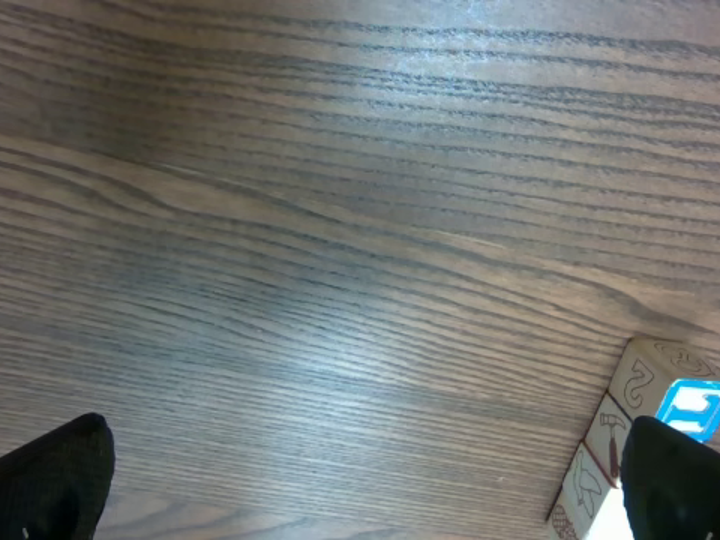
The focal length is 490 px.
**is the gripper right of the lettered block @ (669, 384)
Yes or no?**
No

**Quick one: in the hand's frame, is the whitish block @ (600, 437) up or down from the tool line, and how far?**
9.7 cm down

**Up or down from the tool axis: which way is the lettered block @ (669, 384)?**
Down

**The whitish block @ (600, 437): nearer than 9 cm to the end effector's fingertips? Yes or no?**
No

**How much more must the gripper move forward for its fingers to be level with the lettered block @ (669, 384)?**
Approx. 8.1 cm

